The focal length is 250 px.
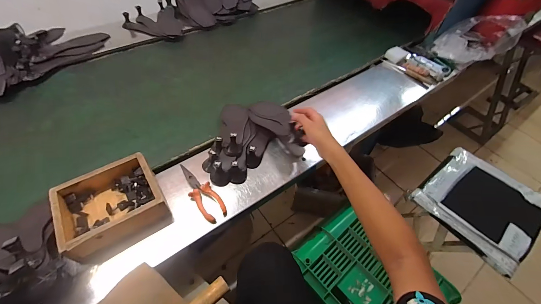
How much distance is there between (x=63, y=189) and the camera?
1.658ft

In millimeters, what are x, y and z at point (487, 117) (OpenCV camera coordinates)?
(1501, -238, 1742)

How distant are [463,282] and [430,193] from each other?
0.86 meters

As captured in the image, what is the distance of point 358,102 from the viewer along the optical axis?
2.589 ft

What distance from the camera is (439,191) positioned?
2.673ft

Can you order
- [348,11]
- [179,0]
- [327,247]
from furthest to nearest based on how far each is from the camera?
1. [348,11]
2. [179,0]
3. [327,247]

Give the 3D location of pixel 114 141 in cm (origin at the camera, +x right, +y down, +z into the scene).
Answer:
(-40.9, -2.8, 65.9)

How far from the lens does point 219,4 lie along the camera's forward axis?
1.05 m

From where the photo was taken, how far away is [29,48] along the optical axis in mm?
788

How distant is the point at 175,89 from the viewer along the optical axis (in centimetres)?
77.8

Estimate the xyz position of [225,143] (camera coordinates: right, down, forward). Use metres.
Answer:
(-0.115, -0.023, 0.643)

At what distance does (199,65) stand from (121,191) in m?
0.50

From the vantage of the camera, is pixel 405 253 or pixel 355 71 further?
pixel 355 71

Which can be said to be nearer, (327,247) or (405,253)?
(405,253)

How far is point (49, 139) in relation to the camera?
643 millimetres

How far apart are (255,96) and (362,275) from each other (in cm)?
62.6

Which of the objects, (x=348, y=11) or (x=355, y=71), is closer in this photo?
(x=355, y=71)

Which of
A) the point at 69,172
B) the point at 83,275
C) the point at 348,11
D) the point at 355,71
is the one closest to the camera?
the point at 83,275

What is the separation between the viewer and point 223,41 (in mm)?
959

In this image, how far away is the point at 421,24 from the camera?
1.01 metres

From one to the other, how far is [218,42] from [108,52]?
38.4 cm

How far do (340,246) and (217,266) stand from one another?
570 millimetres

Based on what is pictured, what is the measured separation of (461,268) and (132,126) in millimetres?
1641
